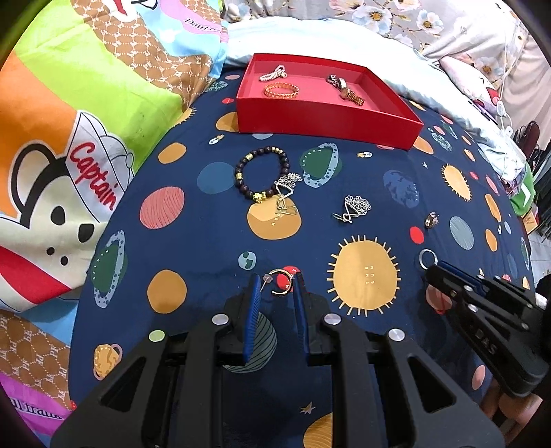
Is the gap between the camera and the spot at pixel (153, 97) smaller than 10 cm? -> no
camera to the spot at pixel (405, 225) distance pls -> 18.9 cm
How far away does the spot at pixel (277, 242) sit from the point where this was shot? -> 17.2 cm
So how far is the spot at pixel (428, 372) from the spot at pixel (235, 366)? -> 12.1 cm
Depth check: is the spot at pixel (227, 399) in front of the spot at pixel (428, 372) from the camera's point of view? -> no
the depth at the spot at pixel (400, 79)? -> 36.2 cm
Estimate the distance between the camera and the spot at pixel (235, 366). -> 12.1 cm
Judging from the image, how far is the spot at pixel (227, 399) from the spot at pixel (277, 242)? -> 13.0 cm
